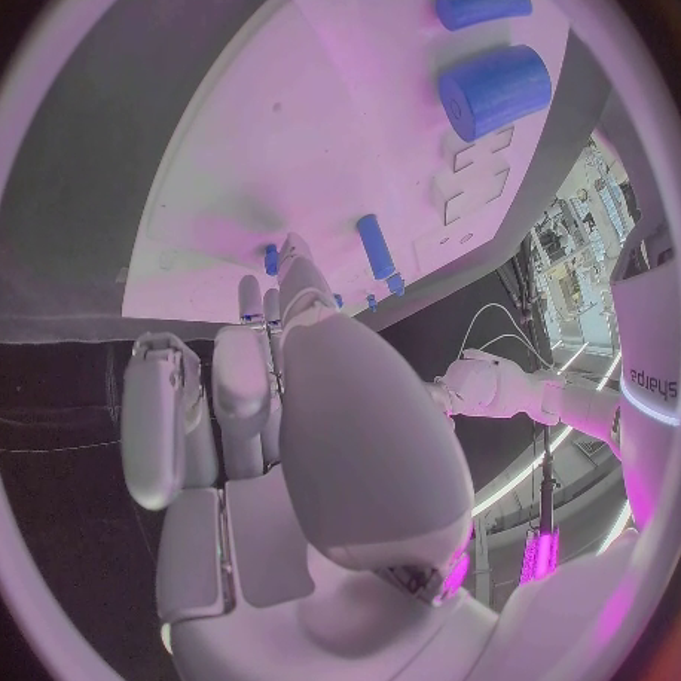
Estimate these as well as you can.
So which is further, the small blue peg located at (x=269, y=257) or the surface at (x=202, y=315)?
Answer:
The surface at (x=202, y=315), by depth.
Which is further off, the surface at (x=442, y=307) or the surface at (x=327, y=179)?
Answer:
It would be the surface at (x=442, y=307).
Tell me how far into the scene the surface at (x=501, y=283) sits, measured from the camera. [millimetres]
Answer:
Looks like 630 mm.
